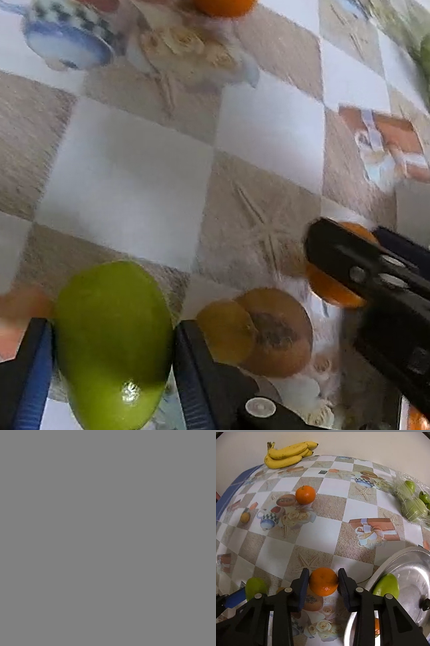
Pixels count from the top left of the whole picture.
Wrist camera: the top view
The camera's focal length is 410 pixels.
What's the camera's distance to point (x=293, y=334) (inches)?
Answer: roughly 7.3 inches
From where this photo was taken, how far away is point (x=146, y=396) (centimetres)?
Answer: roughly 10.3 centimetres
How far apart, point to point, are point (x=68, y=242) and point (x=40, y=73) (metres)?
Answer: roughly 0.078 metres
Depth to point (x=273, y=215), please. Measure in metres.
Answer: roughly 0.197 metres
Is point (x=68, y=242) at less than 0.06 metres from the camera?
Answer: no
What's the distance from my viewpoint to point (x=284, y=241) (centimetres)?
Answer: roughly 19.6 centimetres
